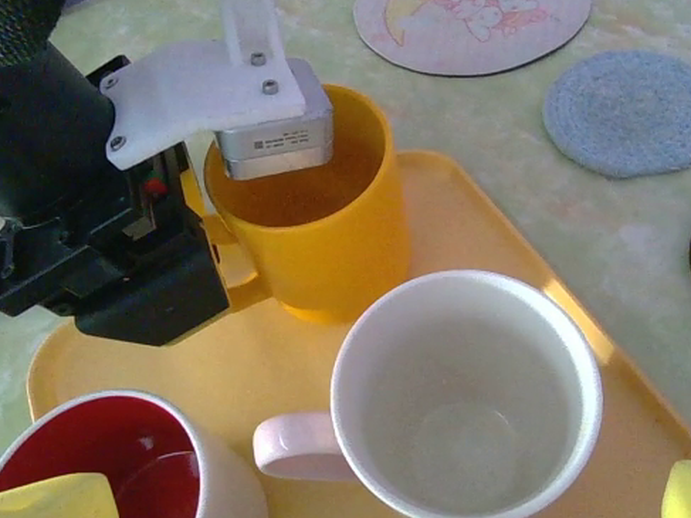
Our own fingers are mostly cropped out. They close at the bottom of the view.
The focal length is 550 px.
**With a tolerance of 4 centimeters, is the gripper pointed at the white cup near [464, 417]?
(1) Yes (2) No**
(2) No

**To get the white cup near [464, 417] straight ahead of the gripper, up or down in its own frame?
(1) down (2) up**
(1) down

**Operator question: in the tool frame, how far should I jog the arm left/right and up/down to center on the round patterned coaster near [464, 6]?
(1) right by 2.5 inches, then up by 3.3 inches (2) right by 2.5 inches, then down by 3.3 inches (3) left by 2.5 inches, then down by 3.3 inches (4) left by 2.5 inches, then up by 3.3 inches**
(1) right by 2.5 inches, then up by 3.3 inches

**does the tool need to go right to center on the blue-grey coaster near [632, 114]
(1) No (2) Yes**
(2) Yes

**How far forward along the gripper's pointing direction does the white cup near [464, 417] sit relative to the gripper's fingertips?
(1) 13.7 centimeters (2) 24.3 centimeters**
(1) 13.7 centimeters

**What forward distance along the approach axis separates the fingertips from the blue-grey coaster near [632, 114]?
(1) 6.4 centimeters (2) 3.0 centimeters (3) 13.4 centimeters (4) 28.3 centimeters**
(4) 28.3 centimeters

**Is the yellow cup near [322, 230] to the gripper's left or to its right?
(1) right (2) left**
(2) left

